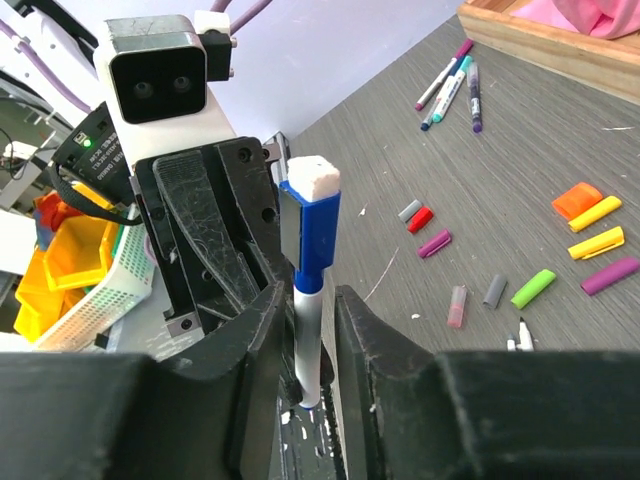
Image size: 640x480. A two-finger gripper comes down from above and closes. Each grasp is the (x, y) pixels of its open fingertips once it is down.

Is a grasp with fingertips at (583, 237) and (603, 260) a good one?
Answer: Yes

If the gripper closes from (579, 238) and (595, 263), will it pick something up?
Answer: Yes

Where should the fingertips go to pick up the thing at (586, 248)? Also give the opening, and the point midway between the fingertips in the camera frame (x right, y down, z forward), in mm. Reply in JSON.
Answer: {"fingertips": [[558, 260], [638, 231]], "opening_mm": 61, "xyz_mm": [240, 1, 331]}

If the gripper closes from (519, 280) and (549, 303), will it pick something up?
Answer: Yes

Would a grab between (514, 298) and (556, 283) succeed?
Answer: No

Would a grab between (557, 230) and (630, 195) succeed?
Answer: Yes

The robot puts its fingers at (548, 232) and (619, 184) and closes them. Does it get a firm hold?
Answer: Yes

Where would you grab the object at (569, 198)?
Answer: [[551, 228], [616, 187]]

